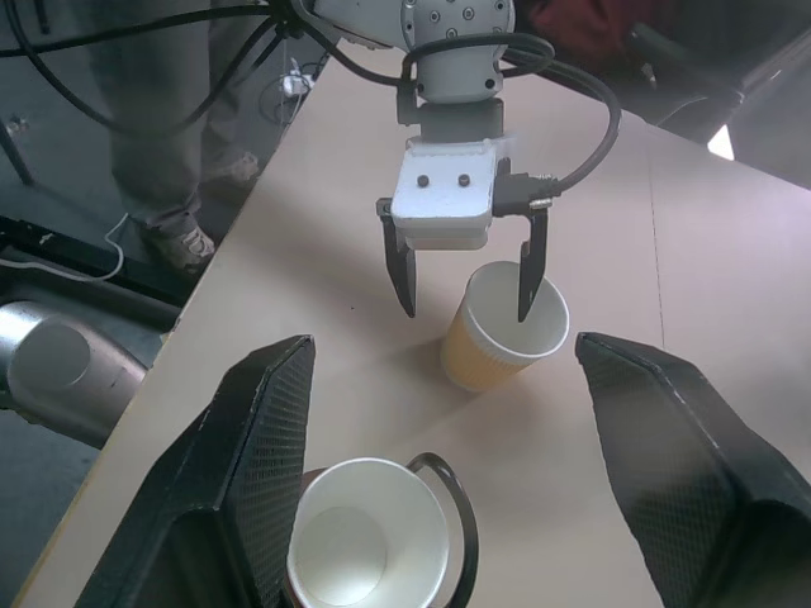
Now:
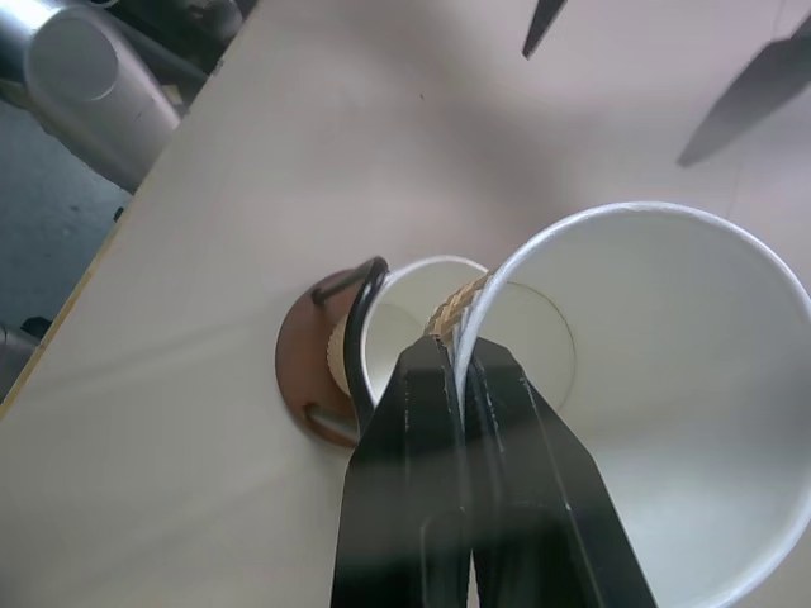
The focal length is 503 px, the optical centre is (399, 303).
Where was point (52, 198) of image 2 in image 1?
[65, 455]
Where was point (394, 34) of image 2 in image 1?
[322, 265]
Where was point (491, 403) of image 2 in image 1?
on the gripper
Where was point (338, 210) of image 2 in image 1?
hidden
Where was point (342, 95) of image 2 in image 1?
[283, 323]
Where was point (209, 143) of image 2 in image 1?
[170, 388]
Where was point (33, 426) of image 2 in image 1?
out of view
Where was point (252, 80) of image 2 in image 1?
[205, 328]
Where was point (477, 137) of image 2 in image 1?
[408, 330]
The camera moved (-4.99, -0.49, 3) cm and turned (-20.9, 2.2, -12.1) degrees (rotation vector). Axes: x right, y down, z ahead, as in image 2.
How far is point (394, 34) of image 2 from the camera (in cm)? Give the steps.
Same point in image 1: (322, 265)
Lens distortion: small
Corrected for the turn = (322, 265) rotated by (20.9, -2.2, 12.1) degrees = (324, 46)
Shift in x = 324 - 394 = -70 px
Pixels from centre = 324 - 399 = -75 px
Depth = (focal length × move right - pixels from centre × move ahead) / shift = (503 × (-4.99) - (-75) × 3) / (-70) = (-2509.97 - (-225)) / (-70) = -2284.97 / (-70) = 32.6 cm
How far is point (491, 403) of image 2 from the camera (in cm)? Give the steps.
Same point in image 1: it moves with the camera, so can't triangulate
Depth ≈ 6.9 cm
